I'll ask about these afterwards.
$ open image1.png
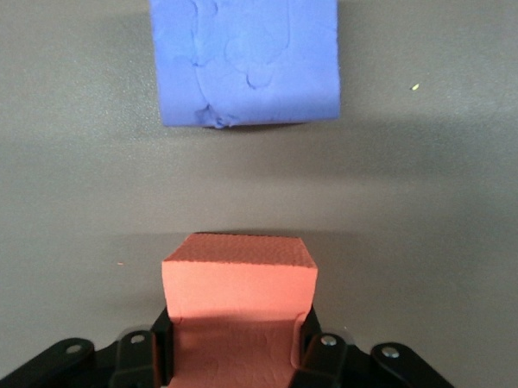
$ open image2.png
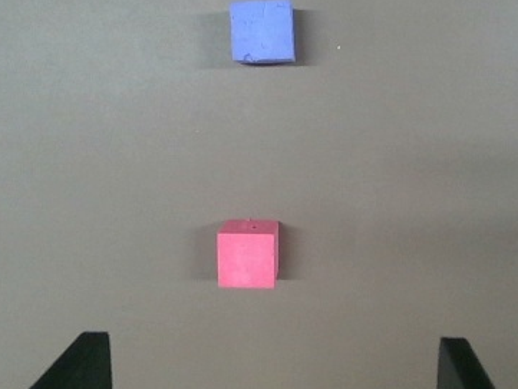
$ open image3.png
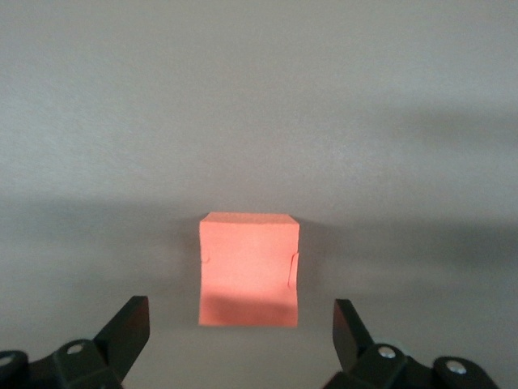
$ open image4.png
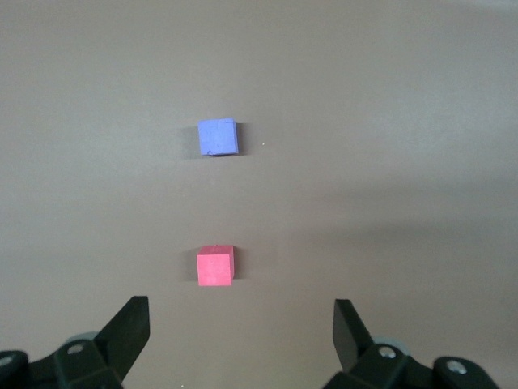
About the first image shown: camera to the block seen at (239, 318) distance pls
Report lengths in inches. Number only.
5.2
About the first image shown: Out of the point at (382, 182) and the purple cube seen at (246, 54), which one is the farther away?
point at (382, 182)
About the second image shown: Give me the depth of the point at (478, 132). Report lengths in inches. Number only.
23.6
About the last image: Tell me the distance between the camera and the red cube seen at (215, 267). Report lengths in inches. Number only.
22.3
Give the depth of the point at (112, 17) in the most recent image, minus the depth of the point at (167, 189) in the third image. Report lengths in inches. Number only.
13.3
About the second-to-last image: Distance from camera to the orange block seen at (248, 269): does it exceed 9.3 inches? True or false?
False
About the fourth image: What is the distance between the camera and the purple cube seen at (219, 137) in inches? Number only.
21.2
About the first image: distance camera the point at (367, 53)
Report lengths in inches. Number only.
6.4
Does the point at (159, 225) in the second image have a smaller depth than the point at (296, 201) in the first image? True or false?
False
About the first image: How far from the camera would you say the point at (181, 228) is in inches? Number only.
7.2
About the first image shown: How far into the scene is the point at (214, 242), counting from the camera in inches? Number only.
6.3
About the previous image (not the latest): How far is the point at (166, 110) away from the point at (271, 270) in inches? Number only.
5.6
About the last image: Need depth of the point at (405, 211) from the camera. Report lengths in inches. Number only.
24.0
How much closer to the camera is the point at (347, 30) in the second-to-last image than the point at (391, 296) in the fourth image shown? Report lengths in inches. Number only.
15.5
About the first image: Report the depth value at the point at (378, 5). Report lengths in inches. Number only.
6.2
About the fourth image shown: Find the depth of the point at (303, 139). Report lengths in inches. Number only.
23.5
